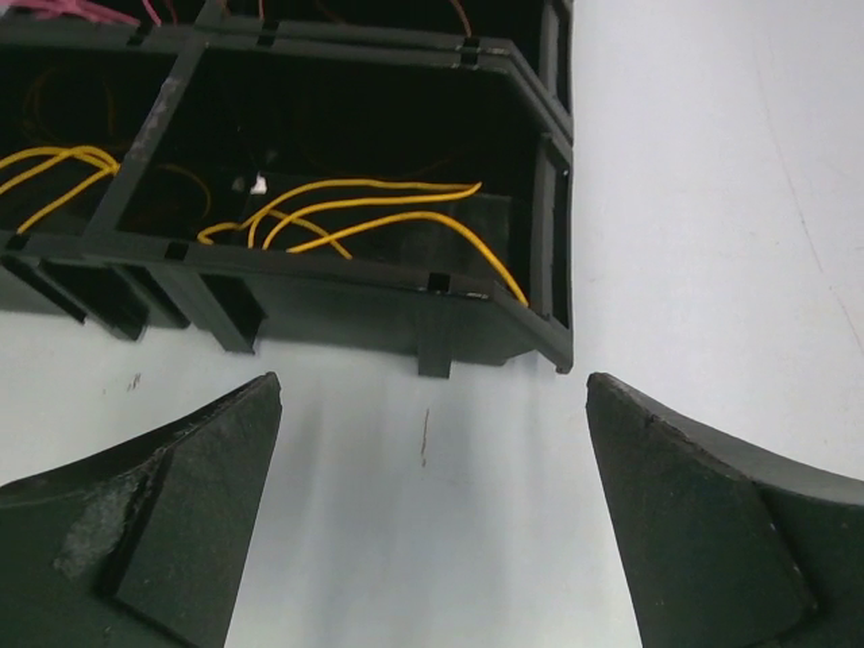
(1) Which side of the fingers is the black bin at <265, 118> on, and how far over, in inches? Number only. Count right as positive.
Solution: -3.2
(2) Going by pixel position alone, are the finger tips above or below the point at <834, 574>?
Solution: above
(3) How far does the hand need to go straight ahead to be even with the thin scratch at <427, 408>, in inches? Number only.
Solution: 1.6
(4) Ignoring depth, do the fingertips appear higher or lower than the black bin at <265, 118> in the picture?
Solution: lower
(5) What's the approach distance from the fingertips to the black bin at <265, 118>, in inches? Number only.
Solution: 6.5
